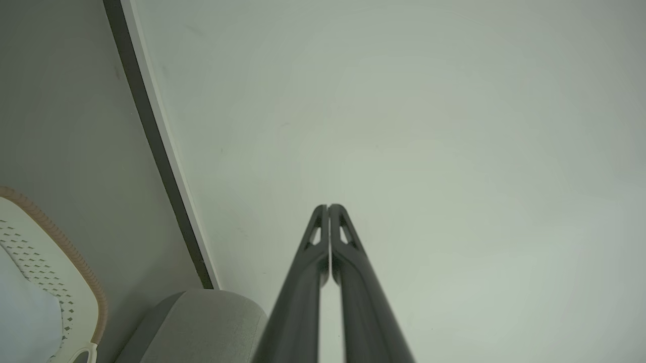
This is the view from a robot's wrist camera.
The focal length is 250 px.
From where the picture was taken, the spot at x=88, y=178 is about 0.491 m away.
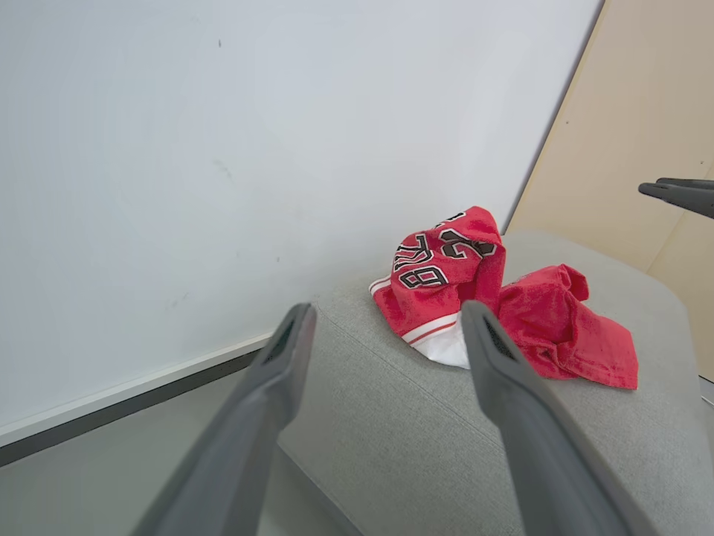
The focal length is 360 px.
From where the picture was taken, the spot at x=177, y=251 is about 0.573 m away.
